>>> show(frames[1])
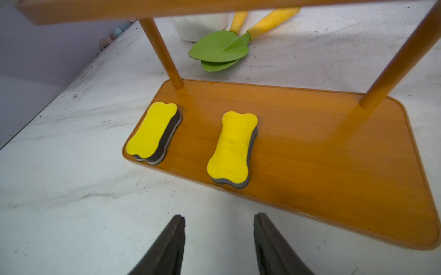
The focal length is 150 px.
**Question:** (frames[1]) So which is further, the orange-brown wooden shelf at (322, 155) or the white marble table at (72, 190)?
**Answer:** white marble table

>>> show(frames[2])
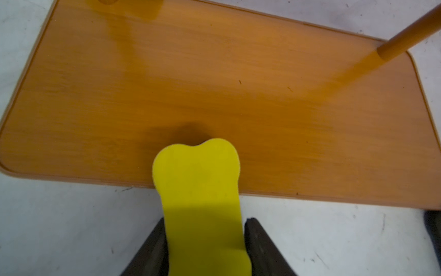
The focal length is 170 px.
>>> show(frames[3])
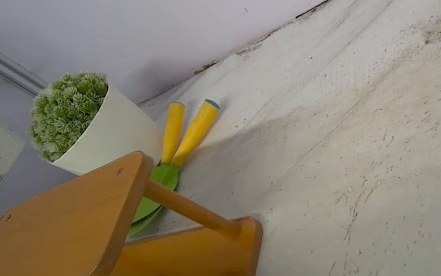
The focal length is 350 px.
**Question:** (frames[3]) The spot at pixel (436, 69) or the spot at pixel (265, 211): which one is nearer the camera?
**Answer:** spot at pixel (436, 69)

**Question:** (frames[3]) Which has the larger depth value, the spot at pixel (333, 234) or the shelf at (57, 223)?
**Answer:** shelf at (57, 223)

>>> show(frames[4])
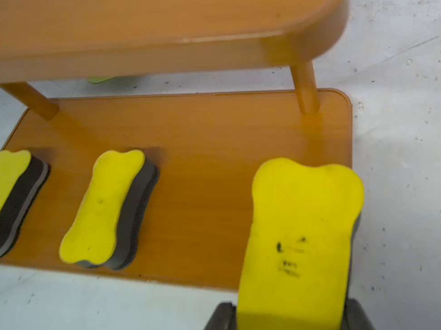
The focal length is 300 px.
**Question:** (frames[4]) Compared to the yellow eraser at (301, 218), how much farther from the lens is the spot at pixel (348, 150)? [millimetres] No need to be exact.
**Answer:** 94

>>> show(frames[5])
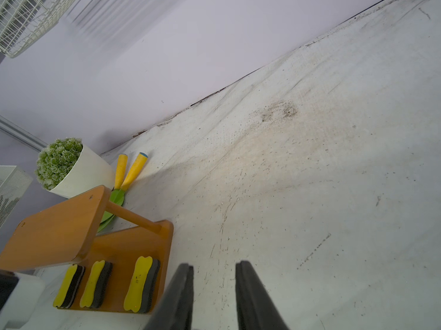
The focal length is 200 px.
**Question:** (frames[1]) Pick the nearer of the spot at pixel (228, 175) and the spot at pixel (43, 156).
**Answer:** spot at pixel (228, 175)

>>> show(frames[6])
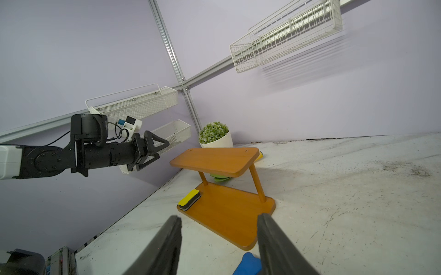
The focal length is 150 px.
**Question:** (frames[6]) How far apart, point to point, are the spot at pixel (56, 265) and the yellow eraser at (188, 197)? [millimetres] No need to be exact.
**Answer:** 443

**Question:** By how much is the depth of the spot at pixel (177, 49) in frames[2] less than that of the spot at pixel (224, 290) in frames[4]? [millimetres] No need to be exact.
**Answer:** 68

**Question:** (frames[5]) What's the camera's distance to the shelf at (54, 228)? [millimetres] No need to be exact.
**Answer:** 295

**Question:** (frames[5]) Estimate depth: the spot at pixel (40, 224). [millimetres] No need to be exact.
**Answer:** 333

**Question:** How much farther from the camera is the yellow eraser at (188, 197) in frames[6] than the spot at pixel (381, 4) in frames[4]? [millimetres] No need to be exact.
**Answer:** 247

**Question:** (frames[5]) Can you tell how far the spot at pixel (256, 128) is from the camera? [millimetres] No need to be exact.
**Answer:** 390

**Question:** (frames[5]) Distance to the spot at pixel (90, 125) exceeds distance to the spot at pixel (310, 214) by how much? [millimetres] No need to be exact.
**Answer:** 381

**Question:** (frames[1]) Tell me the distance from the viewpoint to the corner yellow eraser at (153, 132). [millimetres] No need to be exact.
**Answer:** 177

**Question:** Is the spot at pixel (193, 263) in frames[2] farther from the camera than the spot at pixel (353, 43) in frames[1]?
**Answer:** no

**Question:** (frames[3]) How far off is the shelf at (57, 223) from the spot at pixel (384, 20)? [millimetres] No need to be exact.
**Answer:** 398

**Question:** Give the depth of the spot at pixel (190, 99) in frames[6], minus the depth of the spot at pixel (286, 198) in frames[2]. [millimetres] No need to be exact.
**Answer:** 838

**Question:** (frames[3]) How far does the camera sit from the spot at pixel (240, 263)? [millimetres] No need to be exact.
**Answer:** 362

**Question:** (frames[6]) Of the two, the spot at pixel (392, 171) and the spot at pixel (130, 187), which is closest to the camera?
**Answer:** spot at pixel (392, 171)

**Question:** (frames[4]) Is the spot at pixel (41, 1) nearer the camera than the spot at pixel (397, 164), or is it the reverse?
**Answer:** spot at pixel (41, 1)

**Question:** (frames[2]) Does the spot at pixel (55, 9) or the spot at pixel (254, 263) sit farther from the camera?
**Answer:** spot at pixel (55, 9)

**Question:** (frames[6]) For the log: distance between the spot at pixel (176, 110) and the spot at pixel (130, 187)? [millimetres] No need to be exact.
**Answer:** 443

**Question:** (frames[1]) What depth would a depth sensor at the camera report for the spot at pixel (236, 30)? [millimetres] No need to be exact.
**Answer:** 282

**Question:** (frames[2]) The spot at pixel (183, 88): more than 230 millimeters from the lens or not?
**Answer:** no

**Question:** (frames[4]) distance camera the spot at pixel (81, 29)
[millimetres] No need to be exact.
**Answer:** 92

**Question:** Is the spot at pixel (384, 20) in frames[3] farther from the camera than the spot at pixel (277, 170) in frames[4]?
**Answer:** yes

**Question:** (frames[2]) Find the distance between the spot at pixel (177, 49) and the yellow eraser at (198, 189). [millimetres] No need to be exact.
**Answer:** 93

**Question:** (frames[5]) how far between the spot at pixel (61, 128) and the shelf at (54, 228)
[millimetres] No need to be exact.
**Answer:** 511

